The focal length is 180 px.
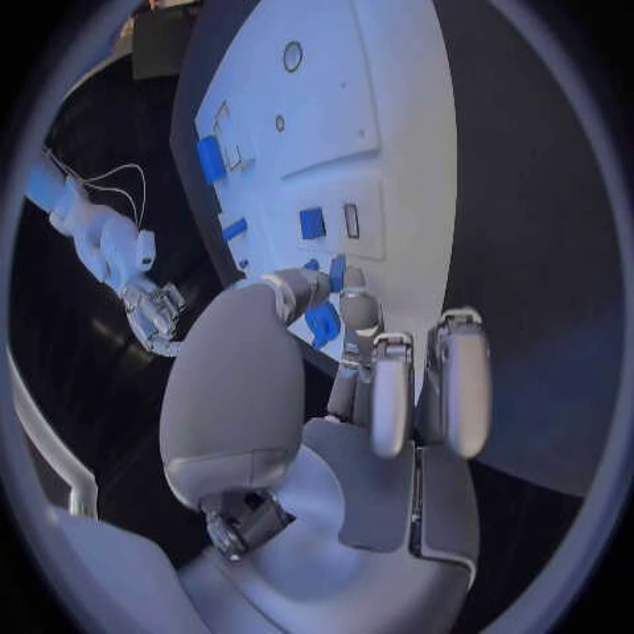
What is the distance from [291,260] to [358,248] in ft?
0.366

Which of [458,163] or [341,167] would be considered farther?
[341,167]

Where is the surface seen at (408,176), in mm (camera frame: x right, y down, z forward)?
(61, -77, 98)

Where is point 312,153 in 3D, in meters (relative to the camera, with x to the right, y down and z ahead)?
(-0.006, -0.110, 0.127)

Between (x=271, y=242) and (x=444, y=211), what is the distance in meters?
0.213

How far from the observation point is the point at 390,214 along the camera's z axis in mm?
121

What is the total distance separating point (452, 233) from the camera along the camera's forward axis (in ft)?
0.322

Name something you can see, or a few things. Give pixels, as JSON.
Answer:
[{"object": "board", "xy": [396, 119]}]

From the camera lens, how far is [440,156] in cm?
7.8

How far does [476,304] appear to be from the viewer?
0.354 feet

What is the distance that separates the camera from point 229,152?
17.5 centimetres

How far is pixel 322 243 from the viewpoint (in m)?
0.174

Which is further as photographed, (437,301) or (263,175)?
(263,175)

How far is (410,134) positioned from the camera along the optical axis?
0.271 ft

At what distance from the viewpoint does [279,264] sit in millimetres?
257

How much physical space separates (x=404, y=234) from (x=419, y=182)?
3.4cm

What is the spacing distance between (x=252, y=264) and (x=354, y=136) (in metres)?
0.255

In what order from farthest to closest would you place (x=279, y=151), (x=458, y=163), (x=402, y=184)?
1. (x=279, y=151)
2. (x=402, y=184)
3. (x=458, y=163)
